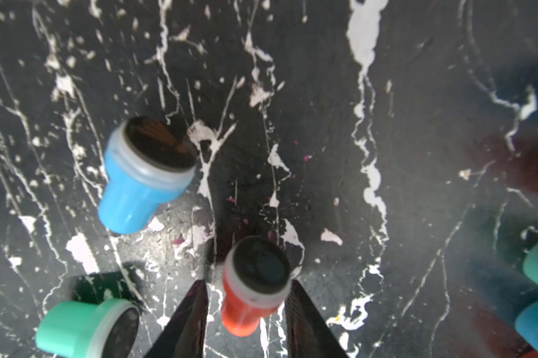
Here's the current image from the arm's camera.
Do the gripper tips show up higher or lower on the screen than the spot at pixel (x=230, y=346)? The gripper tips are higher in the photo.
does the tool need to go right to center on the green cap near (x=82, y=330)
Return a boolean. false
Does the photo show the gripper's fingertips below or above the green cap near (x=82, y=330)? In the photo, the gripper's fingertips are above the green cap near (x=82, y=330).
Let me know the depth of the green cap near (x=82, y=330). In camera coordinates, the green cap near (x=82, y=330) has a depth of 3.3 in.
